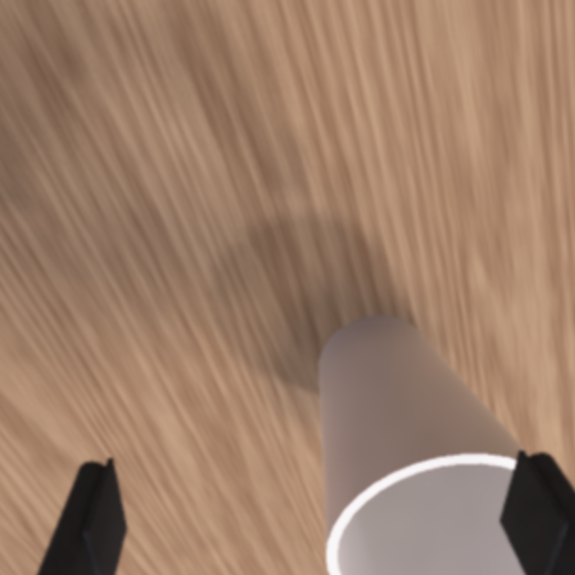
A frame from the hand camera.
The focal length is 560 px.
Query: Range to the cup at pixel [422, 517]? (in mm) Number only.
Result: 226
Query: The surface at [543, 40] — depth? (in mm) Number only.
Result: 226
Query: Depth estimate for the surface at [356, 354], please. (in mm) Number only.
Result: 236
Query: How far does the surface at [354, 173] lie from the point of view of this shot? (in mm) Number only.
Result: 239
